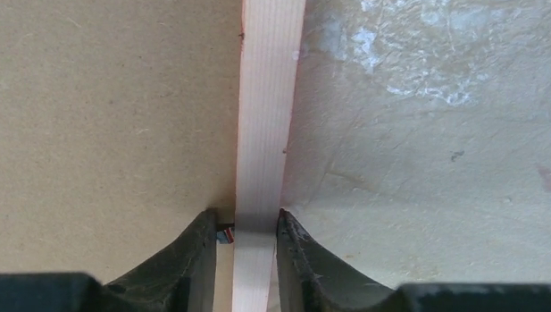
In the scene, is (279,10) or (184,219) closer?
(279,10)

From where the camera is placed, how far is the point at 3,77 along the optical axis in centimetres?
12.8

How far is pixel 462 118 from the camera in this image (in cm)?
13.3

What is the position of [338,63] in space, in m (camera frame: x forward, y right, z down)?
(0.123, 0.019, -0.029)

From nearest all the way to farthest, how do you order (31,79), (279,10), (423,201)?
(279,10)
(31,79)
(423,201)

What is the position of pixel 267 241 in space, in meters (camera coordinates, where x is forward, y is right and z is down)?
(0.151, -0.003, 0.033)

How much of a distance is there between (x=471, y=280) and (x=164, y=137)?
6.05 inches

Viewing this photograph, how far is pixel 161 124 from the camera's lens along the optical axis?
0.137 metres

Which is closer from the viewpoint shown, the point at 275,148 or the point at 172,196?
the point at 275,148

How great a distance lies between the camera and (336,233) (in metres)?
0.167

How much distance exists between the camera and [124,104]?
13.2 cm

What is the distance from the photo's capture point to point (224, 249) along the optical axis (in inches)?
6.58

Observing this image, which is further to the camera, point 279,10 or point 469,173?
point 469,173

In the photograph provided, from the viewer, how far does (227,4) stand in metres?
0.111

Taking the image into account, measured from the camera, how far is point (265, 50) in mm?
110

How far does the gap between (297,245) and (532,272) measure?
131 mm

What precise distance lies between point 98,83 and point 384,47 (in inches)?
3.71

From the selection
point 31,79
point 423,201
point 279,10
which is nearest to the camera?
point 279,10

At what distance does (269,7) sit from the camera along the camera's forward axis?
0.103 meters

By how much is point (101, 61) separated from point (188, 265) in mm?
76

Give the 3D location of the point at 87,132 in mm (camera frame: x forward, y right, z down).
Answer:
(140, -70, -9)

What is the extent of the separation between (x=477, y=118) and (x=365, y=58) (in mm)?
44

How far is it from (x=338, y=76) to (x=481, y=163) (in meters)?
0.063
